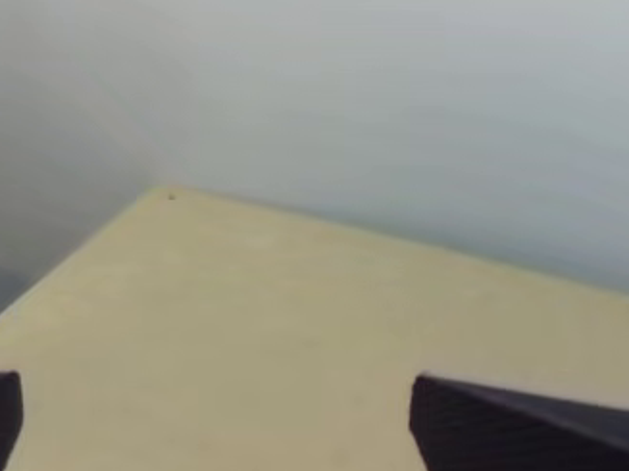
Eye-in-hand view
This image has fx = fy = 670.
camera range gap the spot at (45, 33) over the spot at (587, 456):
50.6 centimeters
the spot at (201, 295)/the spot at (558, 83) farther from lens:
the spot at (558, 83)
the spot at (374, 43) camera range:
54.2 centimeters
measured depth of the spot at (374, 191):
59.1 centimeters
the spot at (93, 64) distance from viewpoint:
57.9 centimeters
